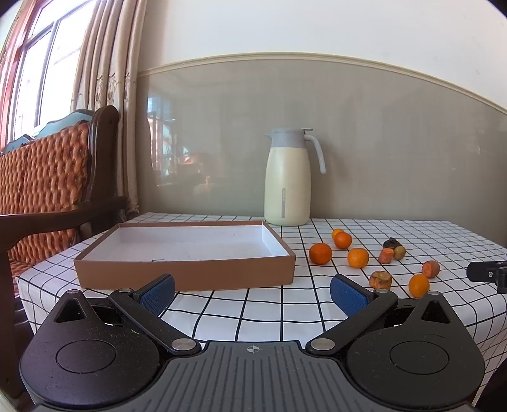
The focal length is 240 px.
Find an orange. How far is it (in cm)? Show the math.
Position in the image: (358, 258)
Edges: (358, 247), (358, 268)
Size in pixels = 268 − 247 = 21 px
Actual size ≈ 3.6 cm
Distance = focal length × actual size / size in pixels = 240 × 3.6 / 21 = 41.1 cm
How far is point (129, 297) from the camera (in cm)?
8.5
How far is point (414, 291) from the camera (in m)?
0.268
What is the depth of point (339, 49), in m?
0.660
